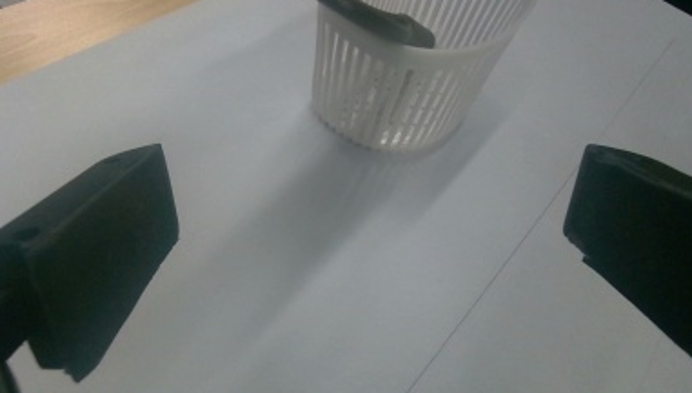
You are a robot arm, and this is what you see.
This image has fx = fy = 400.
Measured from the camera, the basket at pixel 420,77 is 0.193 m away.
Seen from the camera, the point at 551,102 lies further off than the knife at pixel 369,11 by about 0.147 m.
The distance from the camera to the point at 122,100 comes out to 0.254 m.
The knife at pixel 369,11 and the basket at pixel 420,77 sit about 0.042 m from each other.
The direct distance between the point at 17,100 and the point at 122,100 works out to 0.060 m.
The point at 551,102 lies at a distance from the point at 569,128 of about 0.026 m.
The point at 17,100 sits 0.241 m from the camera.
